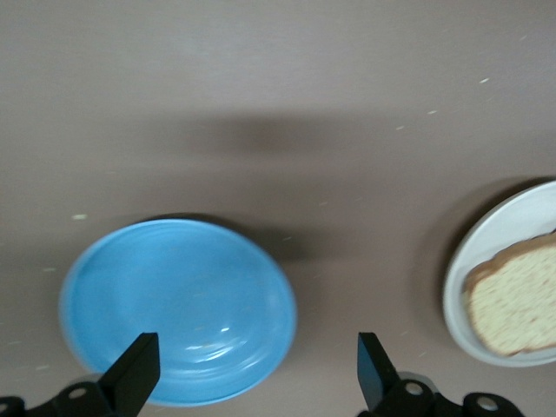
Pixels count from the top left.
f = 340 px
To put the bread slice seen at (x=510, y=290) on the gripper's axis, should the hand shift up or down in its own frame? Move down.
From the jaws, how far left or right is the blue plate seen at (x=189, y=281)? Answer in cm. Should be 7.3 cm to the left.
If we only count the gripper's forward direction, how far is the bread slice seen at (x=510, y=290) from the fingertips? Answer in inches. Around 6.2 in to go.
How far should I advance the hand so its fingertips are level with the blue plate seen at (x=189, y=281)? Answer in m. Close to 0.143 m.
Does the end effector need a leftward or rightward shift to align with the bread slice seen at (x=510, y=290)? Should be right.
